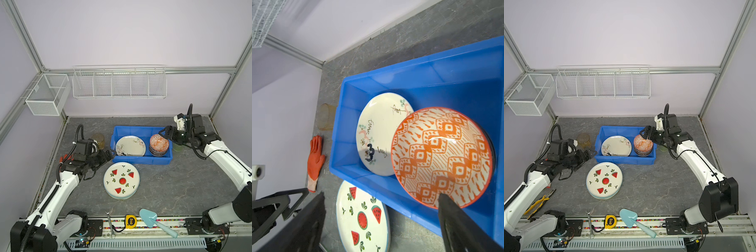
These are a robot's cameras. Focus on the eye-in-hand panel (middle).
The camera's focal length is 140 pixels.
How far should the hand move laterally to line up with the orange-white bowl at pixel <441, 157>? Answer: 9.4 centimeters to the right
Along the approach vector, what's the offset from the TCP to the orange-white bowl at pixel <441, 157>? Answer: roughly 10.7 centimeters
